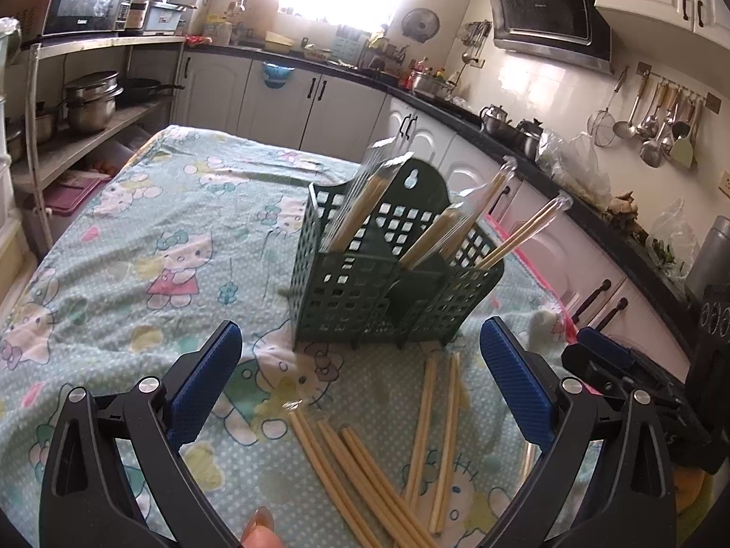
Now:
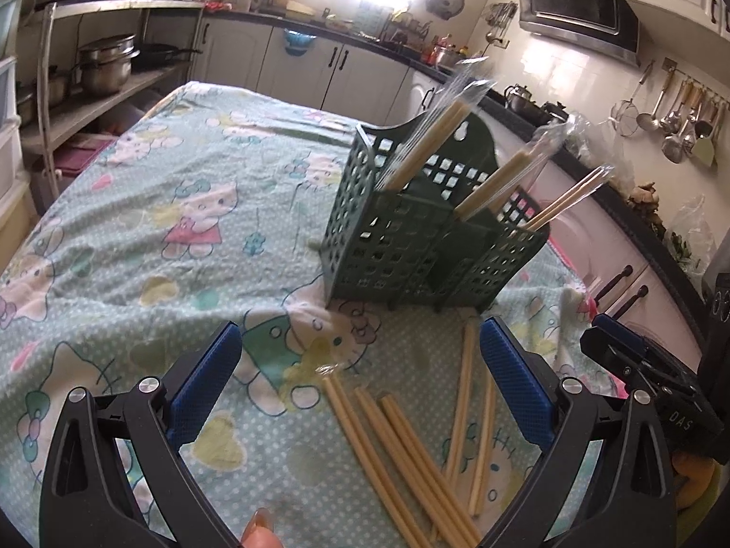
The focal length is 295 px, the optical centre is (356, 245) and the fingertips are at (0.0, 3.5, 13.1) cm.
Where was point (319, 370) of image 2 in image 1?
[285, 406]
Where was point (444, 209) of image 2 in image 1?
[389, 261]
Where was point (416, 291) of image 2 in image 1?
[376, 330]
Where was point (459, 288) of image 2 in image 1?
[418, 325]
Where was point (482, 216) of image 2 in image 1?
[430, 262]
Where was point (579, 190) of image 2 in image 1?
[534, 224]
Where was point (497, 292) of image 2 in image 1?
[459, 325]
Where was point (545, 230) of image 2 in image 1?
[499, 266]
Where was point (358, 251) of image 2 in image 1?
[314, 302]
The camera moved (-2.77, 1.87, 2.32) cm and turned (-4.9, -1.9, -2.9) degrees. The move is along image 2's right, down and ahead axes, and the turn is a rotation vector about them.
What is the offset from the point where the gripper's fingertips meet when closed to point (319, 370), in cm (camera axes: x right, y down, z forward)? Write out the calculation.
In image 1: (285, 406)
Lens distortion: too large to triangulate
Estimated depth ≈ 18.5 cm
Right of the camera ≈ -2.5 cm
Down from the camera ≈ 8.4 cm
From the fingertips = (right, down, depth) − fingertips = (-2.5, 8.4, 18.5) − (0.0, 3.5, 13.1) = (-2.5, 4.9, 5.4) cm
Would the fingertips close on that exact spot? no
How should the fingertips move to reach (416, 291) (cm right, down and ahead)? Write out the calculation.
In image 1: (376, 330)
Lens distortion: small
With the camera's turn undone = (376, 330) rotated by (4.9, 1.9, 2.9) degrees = (382, 305)
Shift in x = 382 − 416 = -34 px
Pixels from centre = 382 − 356 = 26 px
Depth = (focal length × move right − pixels from centre × move ahead) / shift = (295 × (-2.77) − 26 × 2.32) / (-34) = (-817.15 − 60.32) / (-34) = -877.47 / (-34) = 25.8 cm
Right of the camera ≈ 5.4 cm
Down from the camera ≈ 4.1 cm
From the fingertips = (right, down, depth) − fingertips = (5.4, 4.1, 25.8) − (0.0, 3.5, 13.1) = (5.4, 0.6, 12.7) cm
Would the fingertips close on that exact spot? no
